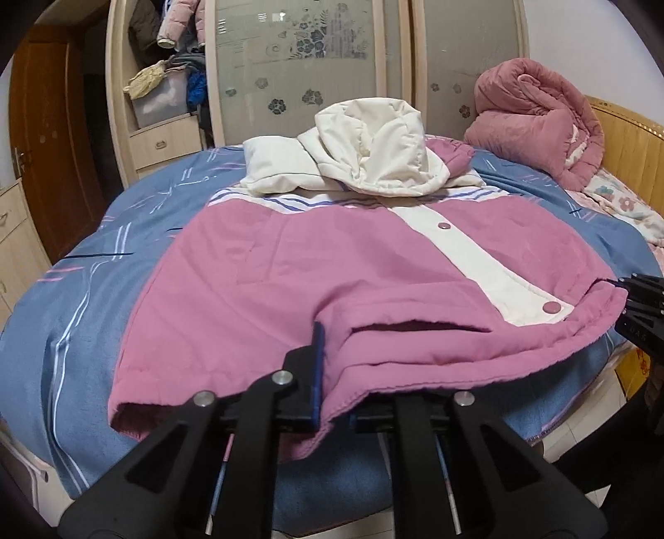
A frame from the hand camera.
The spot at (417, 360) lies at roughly 83 mm from the camera.
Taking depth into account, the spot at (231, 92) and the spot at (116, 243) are 976 mm apart.
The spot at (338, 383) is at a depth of 79 mm.
